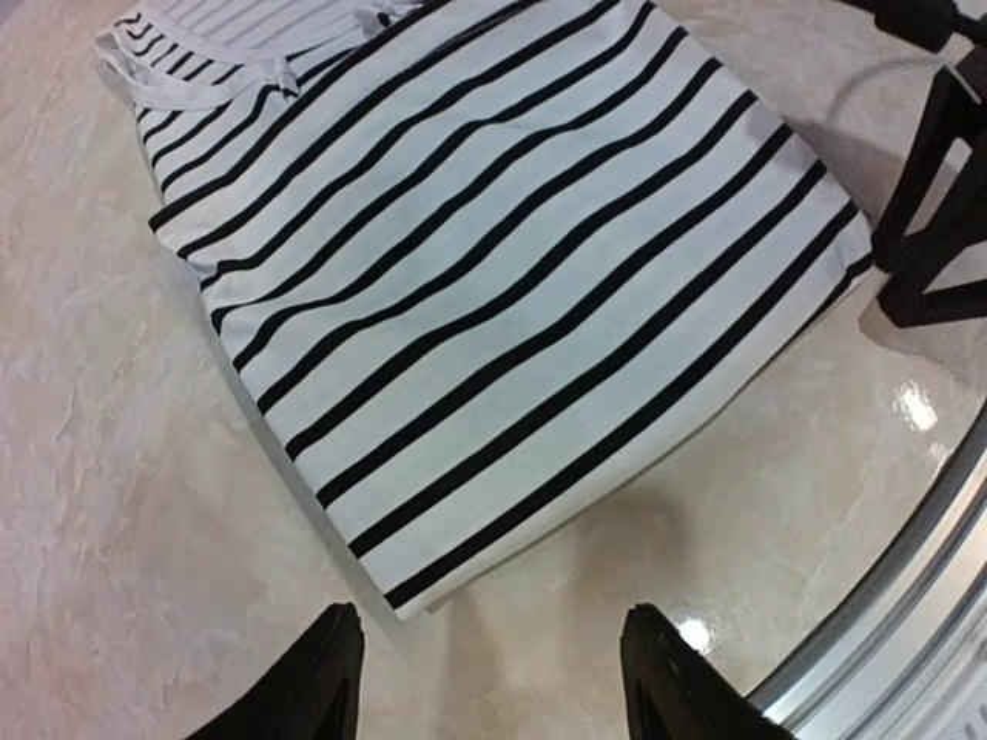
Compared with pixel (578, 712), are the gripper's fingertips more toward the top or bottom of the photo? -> top
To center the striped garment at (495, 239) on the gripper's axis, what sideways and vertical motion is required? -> right: 0 centimeters, up: 5 centimeters
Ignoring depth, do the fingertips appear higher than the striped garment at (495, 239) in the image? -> no
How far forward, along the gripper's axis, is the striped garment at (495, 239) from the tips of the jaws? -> approx. 11 centimeters
